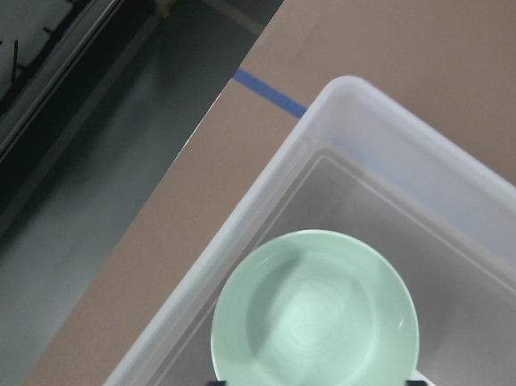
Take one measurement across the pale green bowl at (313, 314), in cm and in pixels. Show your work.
True span ≈ 12.8 cm
Edges: (215, 307), (414, 307)
Span in the image = 414 - 215 = 199 px
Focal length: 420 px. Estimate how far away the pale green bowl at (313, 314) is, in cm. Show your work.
Distance from the camera = focal length · true span / span in the image = 420 · 12.8 / 199 = 27.0 cm
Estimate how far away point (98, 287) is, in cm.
29.4
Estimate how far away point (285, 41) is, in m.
0.342
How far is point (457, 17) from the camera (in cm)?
35.3
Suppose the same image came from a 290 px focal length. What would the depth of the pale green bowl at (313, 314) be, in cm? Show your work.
Distance from the camera = focal length · true span / span in the image = 290 · 12.8 / 199 = 18.7 cm
